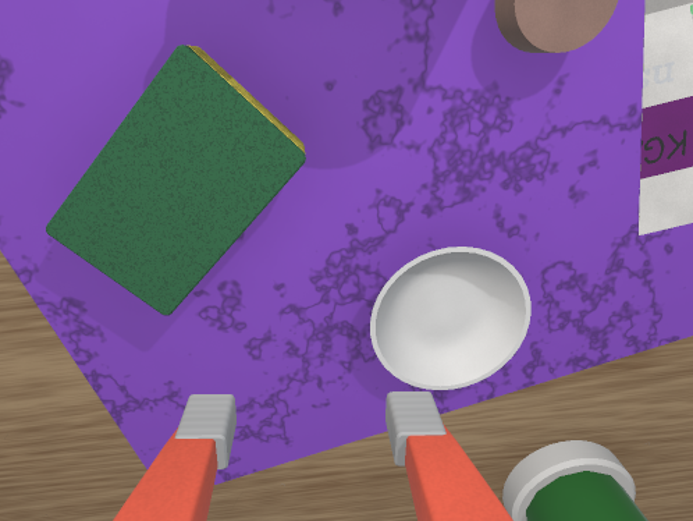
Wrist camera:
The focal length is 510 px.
> Find the real distance, not the image one, between the bowl at pixel (450, 318) and the sponge at pixel (177, 181).
A) 0.10 meters
B) 0.18 meters
C) 0.05 meters
D) 0.03 meters
B
> As seen in the photo, which lies farther from the camera: the bowl at pixel (450, 318) or the sponge at pixel (177, 181)?
A) the sponge
B) the bowl
B
> Check whether point (320, 382) lies at a greater depth than point (214, 25).
A) No
B) Yes
B
> From the viewpoint of this shot, is point (393, 502) under 0.9 meters away?
A) No
B) Yes
B
> In three-dimensional space, how far apart are point (393, 502) and point (387, 390)?
A) 0.10 meters
B) 0.02 meters
C) 0.22 meters
D) 0.05 meters
A
> How far does point (216, 319) sit from point (320, 382)?
A) 0.08 meters
B) 0.04 meters
A
> Need depth of point (387, 390) from the camera.
A) 0.34 meters
B) 1.02 meters
C) 0.49 meters
D) 0.71 meters
A
> How far does point (631, 272) lie from the point of view of this shot?
A) 0.32 meters
B) 0.20 meters
C) 0.12 meters
D) 0.08 meters
A
